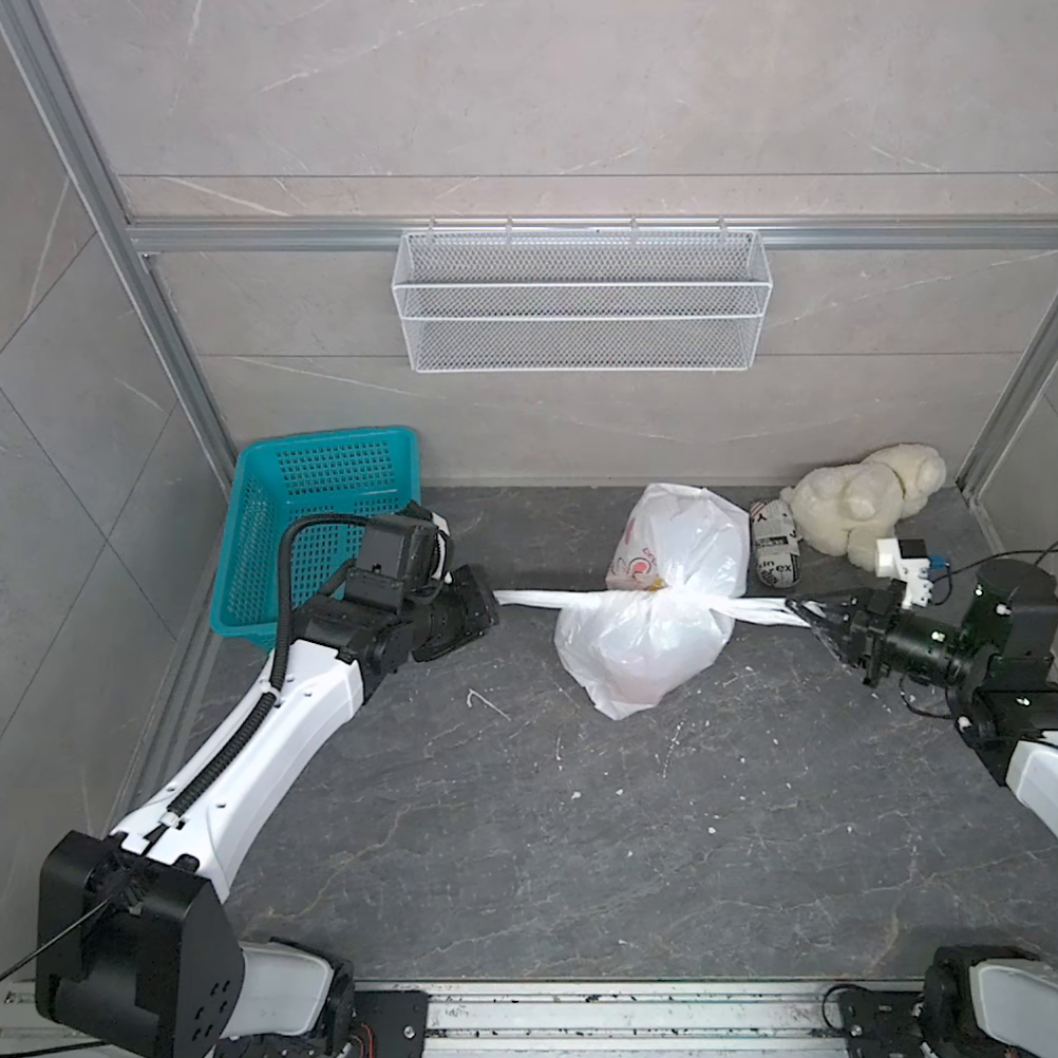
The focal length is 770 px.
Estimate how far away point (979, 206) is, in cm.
92.0
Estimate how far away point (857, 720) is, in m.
0.975
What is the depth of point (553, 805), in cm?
90.5
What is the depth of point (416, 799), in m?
0.909
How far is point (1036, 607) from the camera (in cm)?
60.1
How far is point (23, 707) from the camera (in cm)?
80.0
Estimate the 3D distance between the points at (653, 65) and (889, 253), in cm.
38.1
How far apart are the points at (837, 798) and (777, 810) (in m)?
0.076
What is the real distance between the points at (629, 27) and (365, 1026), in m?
1.020
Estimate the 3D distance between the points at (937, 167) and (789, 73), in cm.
21.9
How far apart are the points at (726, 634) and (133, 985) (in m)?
0.557
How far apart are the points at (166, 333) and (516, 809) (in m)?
0.763
